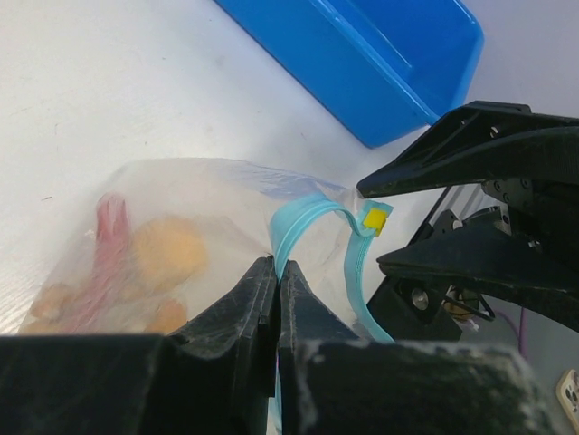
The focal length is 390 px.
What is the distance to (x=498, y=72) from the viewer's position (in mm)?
675

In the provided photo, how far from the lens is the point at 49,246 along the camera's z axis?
0.327m

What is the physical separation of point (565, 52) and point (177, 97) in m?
0.599

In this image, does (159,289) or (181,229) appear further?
(181,229)

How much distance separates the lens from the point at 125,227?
14.15 inches

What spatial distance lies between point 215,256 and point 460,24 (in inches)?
22.05

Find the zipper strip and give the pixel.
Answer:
(293,227)

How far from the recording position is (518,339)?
609mm

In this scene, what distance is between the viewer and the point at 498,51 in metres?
0.657

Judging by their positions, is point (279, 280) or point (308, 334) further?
point (279, 280)

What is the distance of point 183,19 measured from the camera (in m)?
0.486

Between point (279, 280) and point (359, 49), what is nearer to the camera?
point (279, 280)

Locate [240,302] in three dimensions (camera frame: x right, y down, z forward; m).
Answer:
(-0.012, 0.021, 0.099)

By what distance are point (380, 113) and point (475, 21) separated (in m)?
0.282

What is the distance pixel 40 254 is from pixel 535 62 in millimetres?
744

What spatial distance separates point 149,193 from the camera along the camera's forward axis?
384 mm

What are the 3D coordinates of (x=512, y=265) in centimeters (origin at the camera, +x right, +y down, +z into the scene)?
(11.8, 2.6, 20.6)

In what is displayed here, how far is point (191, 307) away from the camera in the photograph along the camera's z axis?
35.2 centimetres
